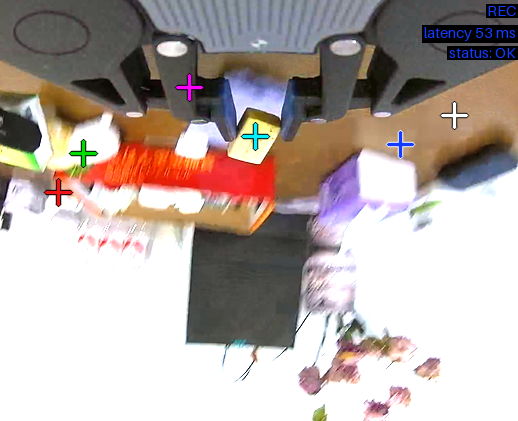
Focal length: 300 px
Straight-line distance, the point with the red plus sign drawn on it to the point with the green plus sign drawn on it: 0.454 metres.
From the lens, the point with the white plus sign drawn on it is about 0.272 metres away.
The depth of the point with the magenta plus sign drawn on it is 0.077 metres.
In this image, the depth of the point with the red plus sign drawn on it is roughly 0.662 metres.
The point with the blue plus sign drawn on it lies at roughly 0.353 metres from the camera.
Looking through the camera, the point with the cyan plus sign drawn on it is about 0.138 metres away.
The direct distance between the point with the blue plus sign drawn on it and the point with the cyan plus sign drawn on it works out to 0.292 metres.
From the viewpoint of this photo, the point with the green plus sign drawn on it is 0.329 metres away.
